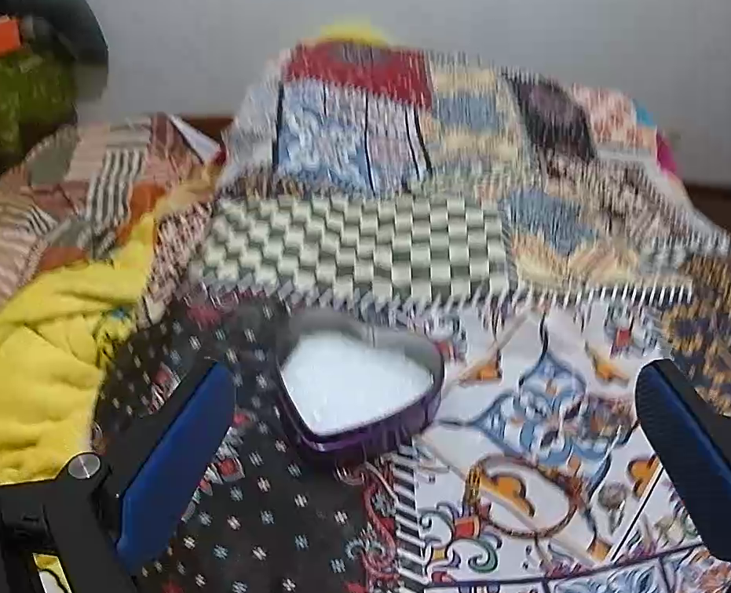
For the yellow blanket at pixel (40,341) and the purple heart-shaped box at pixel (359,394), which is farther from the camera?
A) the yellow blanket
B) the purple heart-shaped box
A) the yellow blanket
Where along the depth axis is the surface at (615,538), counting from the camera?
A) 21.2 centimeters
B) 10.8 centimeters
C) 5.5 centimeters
A) 21.2 centimeters
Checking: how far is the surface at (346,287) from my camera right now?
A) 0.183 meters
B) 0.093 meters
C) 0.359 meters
C) 0.359 meters
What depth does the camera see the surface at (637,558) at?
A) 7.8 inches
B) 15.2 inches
A) 7.8 inches
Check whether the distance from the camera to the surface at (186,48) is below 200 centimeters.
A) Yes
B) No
A) Yes
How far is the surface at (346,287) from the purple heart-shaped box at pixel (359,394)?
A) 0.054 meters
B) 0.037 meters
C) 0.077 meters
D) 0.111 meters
D) 0.111 meters
